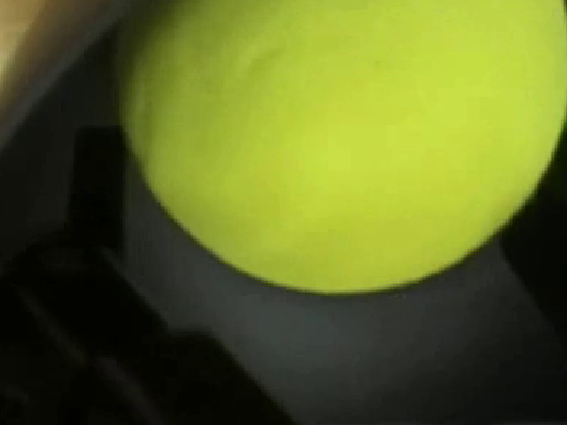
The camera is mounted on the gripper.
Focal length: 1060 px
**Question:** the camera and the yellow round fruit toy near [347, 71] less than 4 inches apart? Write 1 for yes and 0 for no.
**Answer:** 0

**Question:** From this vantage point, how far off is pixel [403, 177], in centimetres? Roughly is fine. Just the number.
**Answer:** 13

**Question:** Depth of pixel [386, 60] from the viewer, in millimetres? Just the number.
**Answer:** 128

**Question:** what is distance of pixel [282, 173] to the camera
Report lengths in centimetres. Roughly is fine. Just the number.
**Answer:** 13

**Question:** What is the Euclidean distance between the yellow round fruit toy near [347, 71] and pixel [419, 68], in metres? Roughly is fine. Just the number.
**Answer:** 0.01

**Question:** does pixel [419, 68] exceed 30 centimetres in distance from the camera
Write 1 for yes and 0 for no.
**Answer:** 0

